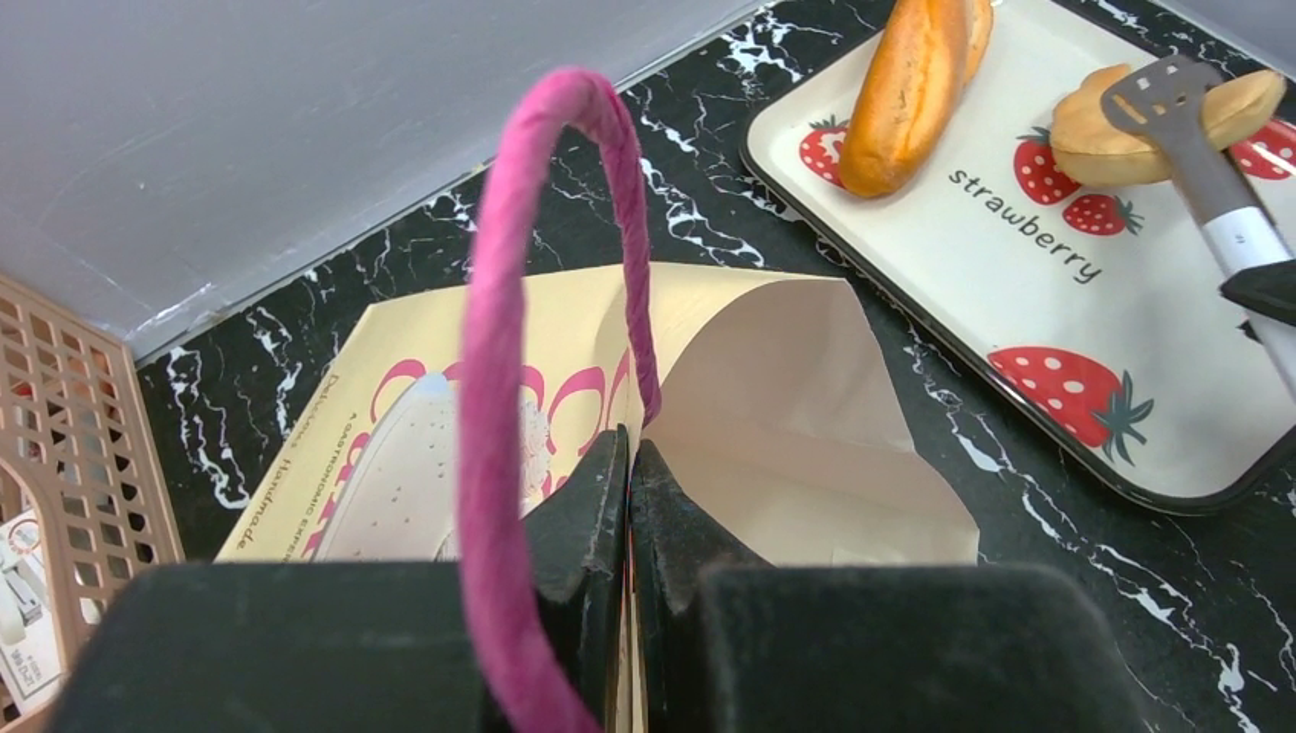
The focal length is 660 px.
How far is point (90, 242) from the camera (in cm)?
40.8
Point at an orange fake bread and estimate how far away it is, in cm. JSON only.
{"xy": [933, 45], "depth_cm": 40.3}
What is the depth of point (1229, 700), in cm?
29.4
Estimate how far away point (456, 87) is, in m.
0.462
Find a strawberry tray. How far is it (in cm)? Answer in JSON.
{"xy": [1055, 275], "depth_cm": 39.1}
